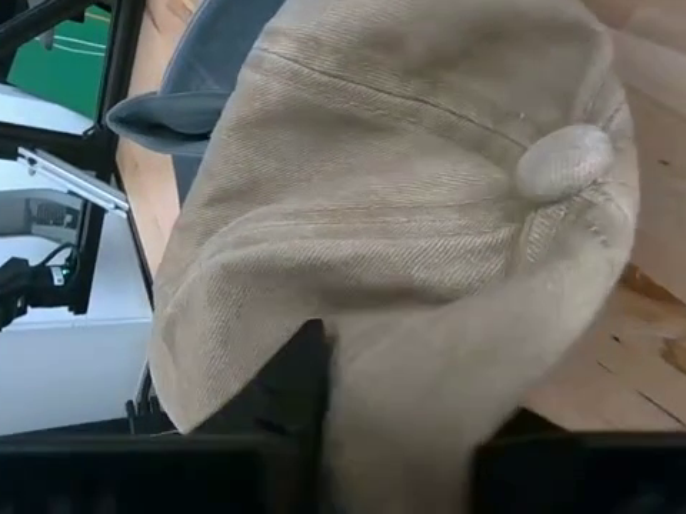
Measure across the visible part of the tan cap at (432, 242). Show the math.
Physical size ≈ 9.9 cm
Opposite edges: (209, 146), (594, 313)
Size in the image = sqrt((594 - 209)^2 + (313 - 146)^2) = 420 px
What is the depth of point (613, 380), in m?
0.117
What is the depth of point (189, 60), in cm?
19.6
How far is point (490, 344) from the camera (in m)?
0.078
